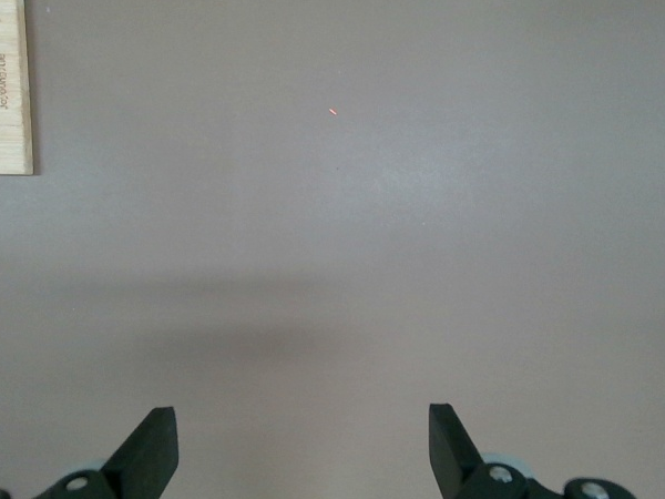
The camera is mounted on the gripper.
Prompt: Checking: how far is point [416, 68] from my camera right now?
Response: Approx. 0.572 m.

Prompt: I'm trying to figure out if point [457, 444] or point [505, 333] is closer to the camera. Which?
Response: Point [457, 444].

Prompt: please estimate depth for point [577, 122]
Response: Approx. 0.575 m.

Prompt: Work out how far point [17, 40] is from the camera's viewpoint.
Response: Approx. 0.560 m.

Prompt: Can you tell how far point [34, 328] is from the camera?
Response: Approx. 0.608 m.

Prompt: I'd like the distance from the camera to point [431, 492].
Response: Approx. 0.621 m.

